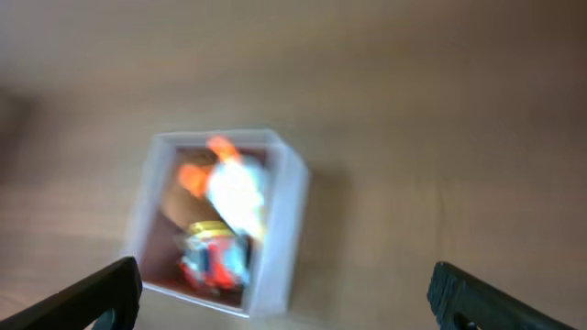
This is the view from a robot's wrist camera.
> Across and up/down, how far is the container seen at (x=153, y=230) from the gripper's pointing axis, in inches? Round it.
left by 7in; down by 7in
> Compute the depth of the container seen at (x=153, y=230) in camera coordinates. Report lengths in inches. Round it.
about 16in
